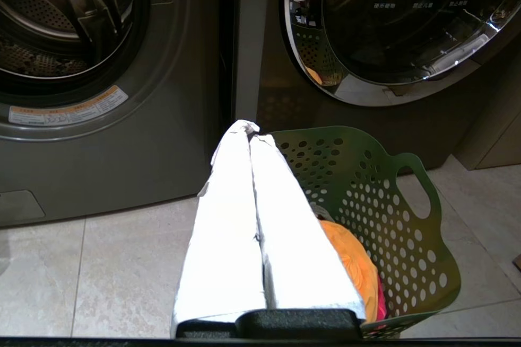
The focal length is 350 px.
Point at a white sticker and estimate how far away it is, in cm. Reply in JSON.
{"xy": [83, 112], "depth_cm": 69.9}
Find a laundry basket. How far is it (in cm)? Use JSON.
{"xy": [345, 168], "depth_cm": 75.2}
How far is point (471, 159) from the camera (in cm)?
100.4
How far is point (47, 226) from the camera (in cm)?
90.0
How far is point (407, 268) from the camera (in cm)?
58.6
